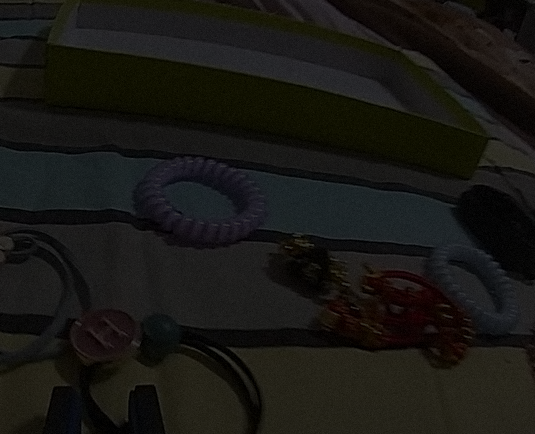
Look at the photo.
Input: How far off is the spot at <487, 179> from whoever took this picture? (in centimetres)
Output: 34.7
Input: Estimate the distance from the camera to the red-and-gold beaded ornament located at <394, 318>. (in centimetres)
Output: 18.7
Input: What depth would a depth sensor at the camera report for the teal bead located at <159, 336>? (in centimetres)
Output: 14.3
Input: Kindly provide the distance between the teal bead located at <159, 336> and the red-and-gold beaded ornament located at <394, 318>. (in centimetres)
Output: 9.3
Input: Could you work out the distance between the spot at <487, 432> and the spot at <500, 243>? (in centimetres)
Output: 12.8
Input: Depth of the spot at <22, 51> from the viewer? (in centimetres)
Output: 29.7
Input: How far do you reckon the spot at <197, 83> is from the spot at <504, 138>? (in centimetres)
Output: 32.1
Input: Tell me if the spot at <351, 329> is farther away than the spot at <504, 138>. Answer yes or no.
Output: no
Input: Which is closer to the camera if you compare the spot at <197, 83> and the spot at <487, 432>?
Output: spot at <487, 432>
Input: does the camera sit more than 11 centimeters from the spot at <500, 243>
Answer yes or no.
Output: yes
